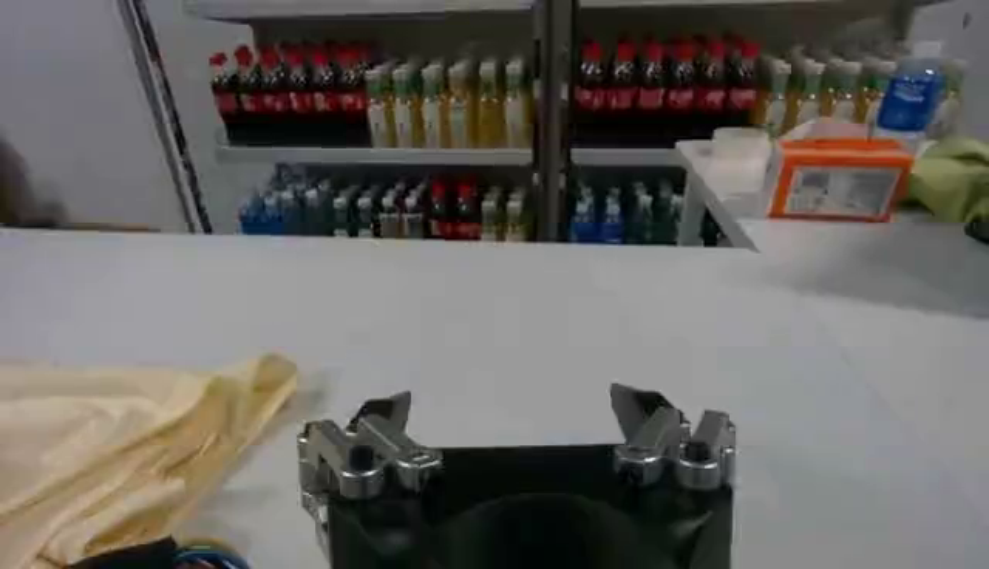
A grasp on the orange box requires a jaw opening of about 106mm.
Straight-line distance, the orange box located at 836,178 to the cloth located at 949,177: 162mm.
